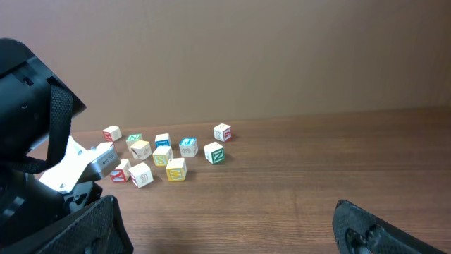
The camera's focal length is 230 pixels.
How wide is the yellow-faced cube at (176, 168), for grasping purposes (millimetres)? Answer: That'd be about 35 mm.
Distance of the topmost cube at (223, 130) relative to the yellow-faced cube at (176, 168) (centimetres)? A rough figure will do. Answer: That's roughly 16 cm.
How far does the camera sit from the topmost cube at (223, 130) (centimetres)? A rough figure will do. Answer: Close to 53 cm.
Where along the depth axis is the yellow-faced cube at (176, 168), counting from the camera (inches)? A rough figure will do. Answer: I'd say 16 in.
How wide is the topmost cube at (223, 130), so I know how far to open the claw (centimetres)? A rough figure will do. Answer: About 4 cm.
